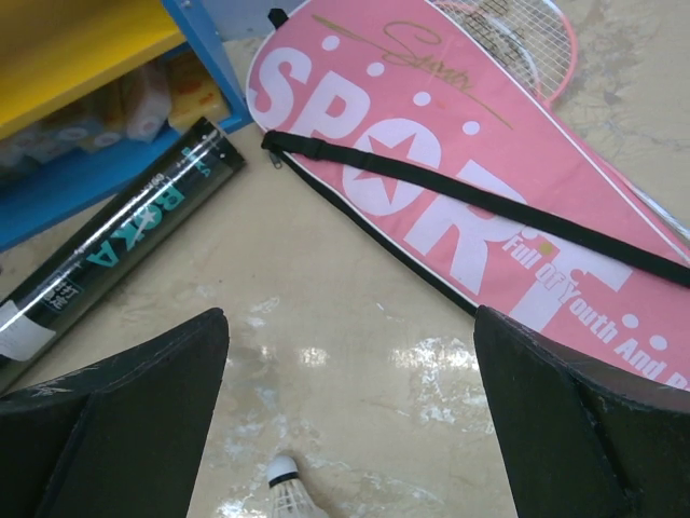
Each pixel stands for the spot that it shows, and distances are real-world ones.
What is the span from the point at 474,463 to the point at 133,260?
1.288 feet

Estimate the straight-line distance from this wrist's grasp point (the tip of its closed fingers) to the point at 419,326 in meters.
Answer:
0.257

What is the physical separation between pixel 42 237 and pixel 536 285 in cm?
57.7

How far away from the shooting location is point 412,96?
17.19 inches

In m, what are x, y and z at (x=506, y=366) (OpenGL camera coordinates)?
(0.042, -0.028, -0.118)

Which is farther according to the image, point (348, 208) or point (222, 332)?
point (348, 208)

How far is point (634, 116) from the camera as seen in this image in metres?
0.419

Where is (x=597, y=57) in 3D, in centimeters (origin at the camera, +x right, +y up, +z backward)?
(26.2, 22.3, -45.0)

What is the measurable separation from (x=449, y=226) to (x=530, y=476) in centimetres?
30.6

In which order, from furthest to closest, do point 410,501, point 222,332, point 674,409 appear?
point 410,501 > point 222,332 > point 674,409

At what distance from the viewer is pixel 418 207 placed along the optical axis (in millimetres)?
402

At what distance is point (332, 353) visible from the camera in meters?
0.405

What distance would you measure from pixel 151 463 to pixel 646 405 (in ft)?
0.318

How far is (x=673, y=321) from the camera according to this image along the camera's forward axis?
13.09 inches

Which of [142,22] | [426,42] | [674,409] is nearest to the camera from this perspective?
[674,409]

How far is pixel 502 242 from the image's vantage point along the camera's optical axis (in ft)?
1.229

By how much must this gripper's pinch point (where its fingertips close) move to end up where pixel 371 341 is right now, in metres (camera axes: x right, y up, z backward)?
(0.018, -0.054, -0.251)

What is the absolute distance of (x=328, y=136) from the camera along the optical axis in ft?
1.488

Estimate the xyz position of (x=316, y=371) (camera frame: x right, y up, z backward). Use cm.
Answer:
(-3.5, -10.0, -40.2)

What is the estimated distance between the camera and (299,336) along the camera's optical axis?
0.417 meters

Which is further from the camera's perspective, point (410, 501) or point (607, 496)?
point (410, 501)

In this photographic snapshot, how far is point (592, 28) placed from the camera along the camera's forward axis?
0.464 metres

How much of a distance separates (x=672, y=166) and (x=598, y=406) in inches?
16.89

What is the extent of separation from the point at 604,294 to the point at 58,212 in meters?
0.608

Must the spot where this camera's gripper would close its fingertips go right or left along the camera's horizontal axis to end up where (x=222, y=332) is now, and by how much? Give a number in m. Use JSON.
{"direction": "left", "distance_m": 0.043}

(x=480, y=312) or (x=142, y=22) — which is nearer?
(x=480, y=312)

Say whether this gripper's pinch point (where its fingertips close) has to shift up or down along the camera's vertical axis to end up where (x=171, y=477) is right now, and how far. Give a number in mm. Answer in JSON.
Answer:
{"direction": "down", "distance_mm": 34}
